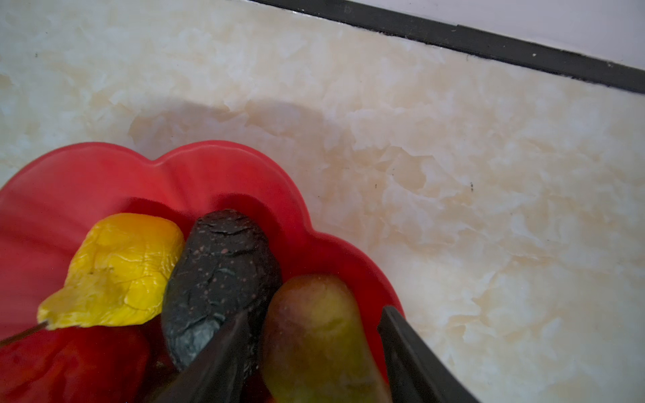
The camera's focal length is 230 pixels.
1. Please state the horizontal and vertical adjustment that aligns the gripper's axis with the red scalloped fruit bowl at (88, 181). (Unit: cm)
11.8 cm left, 4.1 cm up.
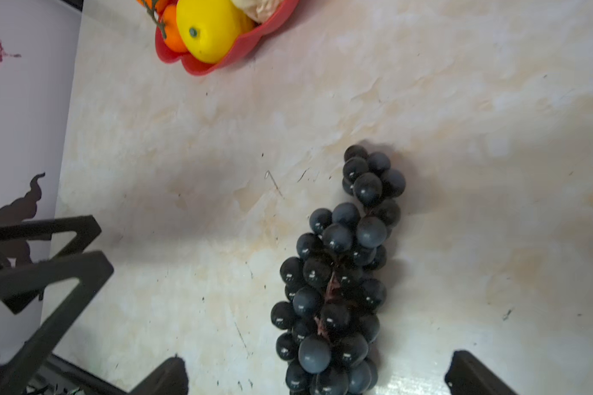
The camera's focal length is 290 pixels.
2. Please state the horizontal and vertical adjustment that aligns the gripper's axis with the yellow toy lemon. (Unit: cm)
9.2 cm left, 11.0 cm up.
